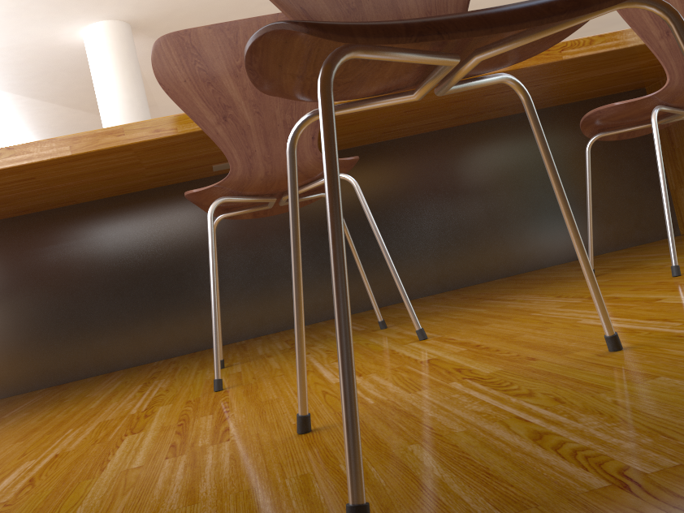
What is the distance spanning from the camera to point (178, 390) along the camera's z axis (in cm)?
150

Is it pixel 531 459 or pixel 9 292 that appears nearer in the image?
pixel 531 459

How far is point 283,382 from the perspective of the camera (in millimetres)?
1284

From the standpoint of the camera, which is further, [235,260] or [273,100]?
[235,260]

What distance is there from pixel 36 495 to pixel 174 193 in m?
1.61

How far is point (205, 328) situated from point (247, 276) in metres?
0.22

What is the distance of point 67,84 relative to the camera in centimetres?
752

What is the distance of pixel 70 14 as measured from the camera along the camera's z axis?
5.96m

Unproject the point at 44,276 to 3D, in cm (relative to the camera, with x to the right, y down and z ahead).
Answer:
(-95, 6, 229)

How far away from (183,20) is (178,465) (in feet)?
21.0

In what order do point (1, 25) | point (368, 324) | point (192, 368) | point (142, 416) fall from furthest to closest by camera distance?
point (1, 25) → point (368, 324) → point (192, 368) → point (142, 416)

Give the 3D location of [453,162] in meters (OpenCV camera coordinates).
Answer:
(0.39, -0.33, 2.52)

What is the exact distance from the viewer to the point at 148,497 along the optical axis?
73cm

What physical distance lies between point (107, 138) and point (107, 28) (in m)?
5.12

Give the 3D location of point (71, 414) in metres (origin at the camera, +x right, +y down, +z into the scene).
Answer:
(-0.57, 0.33, 1.51)

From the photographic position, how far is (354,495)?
1.66ft

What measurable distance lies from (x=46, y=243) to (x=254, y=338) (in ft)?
2.41

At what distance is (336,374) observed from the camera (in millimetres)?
1241

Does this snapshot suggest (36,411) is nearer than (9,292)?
Yes

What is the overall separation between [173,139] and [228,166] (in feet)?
1.85

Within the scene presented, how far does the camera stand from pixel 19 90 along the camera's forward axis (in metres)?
7.36

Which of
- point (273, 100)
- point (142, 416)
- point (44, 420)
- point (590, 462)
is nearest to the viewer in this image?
point (590, 462)

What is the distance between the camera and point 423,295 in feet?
8.16
